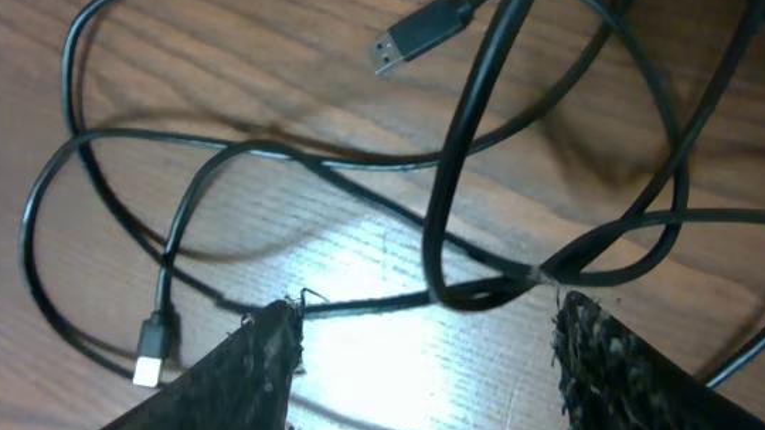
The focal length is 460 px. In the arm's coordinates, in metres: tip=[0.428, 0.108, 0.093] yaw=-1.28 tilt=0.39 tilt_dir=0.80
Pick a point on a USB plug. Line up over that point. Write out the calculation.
USB plug: at (441, 17)
Going straight down, the gripper lands at: (465, 238)
Offset right in the picture ≈ -0.009 m
Offset up in the picture ≈ 0.088 m
Picture right, in the arm's axes = (cos(yaw), sin(yaw)) = (cos(-1.28), sin(-1.28)) = (0.287, -0.958)
Picture up, in the arm's axes = (-sin(yaw), cos(yaw)) = (0.958, 0.287)
Move = offset right * picture right + offset up * picture up = -0.009 * (0.287, -0.958) + 0.088 * (0.958, 0.287) = (0.082, 0.034) m
Target = tip + move = (0.428, 0.108) + (0.082, 0.034) = (0.510, 0.142) m
Distance to move = sqrt(0.082^2 + 0.034^2) = 0.089 m
Lined up before moving (within 0.02 m)? 0.089 >= 0.02, so no
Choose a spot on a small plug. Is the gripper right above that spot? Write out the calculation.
Small plug: at (157, 328)
Going straight down, the gripper lands at: (465, 238)
Offset right in the picture ≈ -0.153 m
Offset up in the picture ≈ -0.053 m
Picture right, in the arm's axes = (cos(yaw), sin(yaw)) = (cos(-1.28), sin(-1.28)) = (0.287, -0.958)
Picture up, in the arm's axes = (-sin(yaw), cos(yaw)) = (0.958, 0.287)
Move = offset right * picture right + offset up * picture up = -0.153 * (0.287, -0.958) + (-0.053) * (0.958, 0.287) = (-0.095, 0.131) m
Target = tip + move = (0.428, 0.108) + (-0.095, 0.131) = (0.333, 0.239) m
Distance to move = sqrt((-0.095)^2 + 0.131^2) = 0.162 m
Lined up (within 0.02 m)? 0.162 >= 0.02, so no
